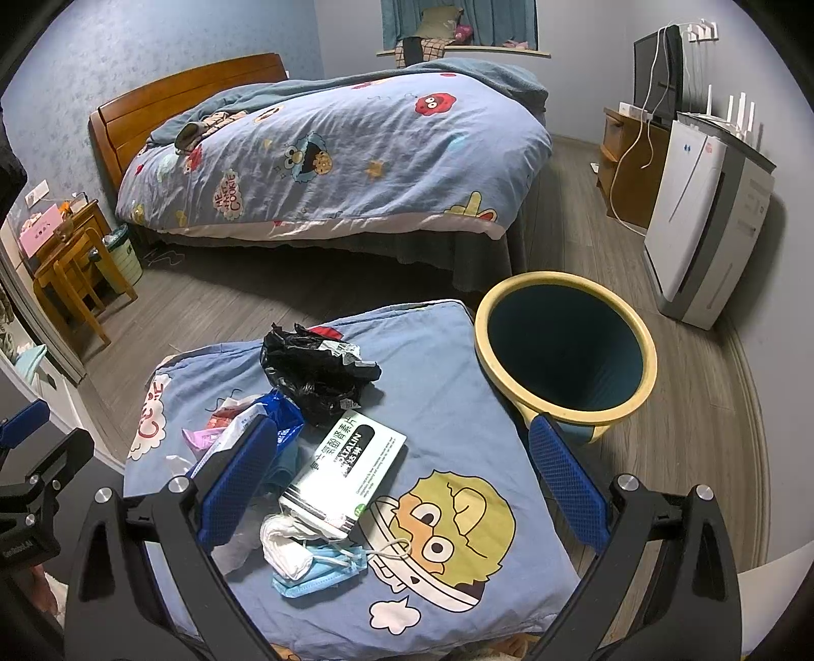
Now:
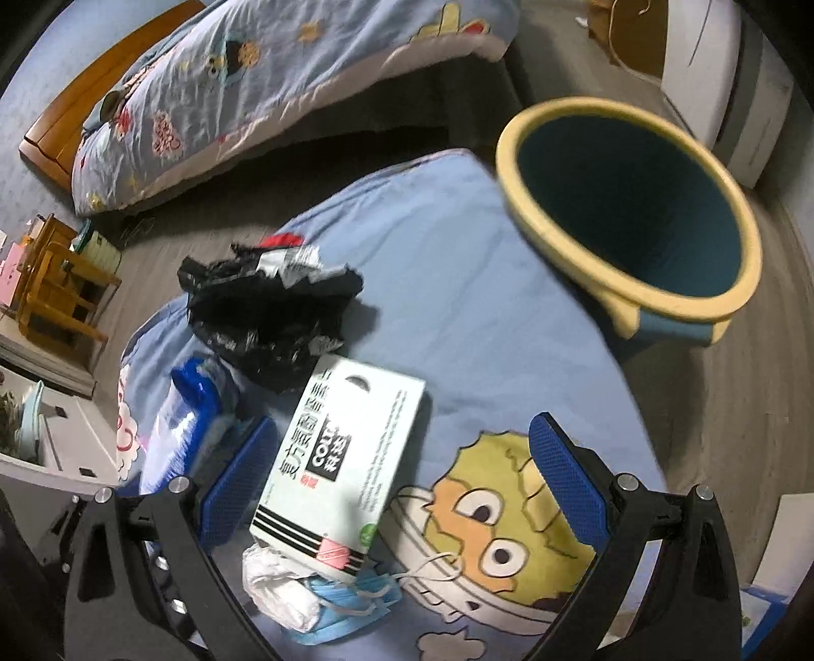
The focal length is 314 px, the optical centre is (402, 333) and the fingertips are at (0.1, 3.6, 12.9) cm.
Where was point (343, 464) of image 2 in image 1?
[352, 469]
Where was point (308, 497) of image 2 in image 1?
[327, 483]
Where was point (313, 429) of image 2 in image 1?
[337, 448]
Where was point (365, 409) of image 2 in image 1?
[370, 442]
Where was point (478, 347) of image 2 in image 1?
[440, 425]
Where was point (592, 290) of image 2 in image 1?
[513, 401]
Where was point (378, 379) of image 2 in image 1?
[380, 429]
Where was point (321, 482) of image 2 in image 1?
[337, 476]
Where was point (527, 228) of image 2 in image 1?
[482, 361]
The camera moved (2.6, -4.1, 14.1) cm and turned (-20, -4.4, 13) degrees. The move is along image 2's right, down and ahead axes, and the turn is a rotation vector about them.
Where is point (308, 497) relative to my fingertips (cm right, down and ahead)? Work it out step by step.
Match in image 1: (327, 483)
Lens distortion: large, but it has little effect on this depth
Without the rotation = (327, 483) rotated by (20, 4.4, -13) degrees = (378, 372)
Parallax in y = 372 - 497 = -125 px
Pixels from centre = 372 - 333 = 39 px
Depth = (focal length × move down - pixels from centre × move ahead) / parallax = (314 × (-4.1) - 39 × 14.1) / (-125) = (-1287.4 - 549.9) / (-125) = -1837.3 / (-125) = 14.7 cm
Right of the camera ≈ -5.1 cm
Down from the camera ≈ 8.8 cm
Offset = (right, down, depth) - fingertips = (-5.1, 8.8, 14.7) - (0.1, 3.6, 12.9) = (-5.2, 5.2, 1.8) cm
If I closed now, would that point be between the fingertips? no
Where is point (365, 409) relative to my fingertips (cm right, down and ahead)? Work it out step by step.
Match in image 1: (370, 442)
Lens distortion: too large to triangulate
Estimated depth ≈ 17.8 cm
Right of the camera = (x - centre x) × depth / focal length = (365 - 402) × 17.8 / 314 = -2.1 cm
Down from the camera = (y - centre y) × depth / focal length = (409 - 333) × 17.8 / 314 = 4.3 cm
Offset = (right, down, depth) - fingertips = (-2.1, 4.3, 17.8) - (0.1, 3.6, 12.9) = (-2.2, 0.7, 4.9) cm
If I closed now, would that point be between the fingertips? no
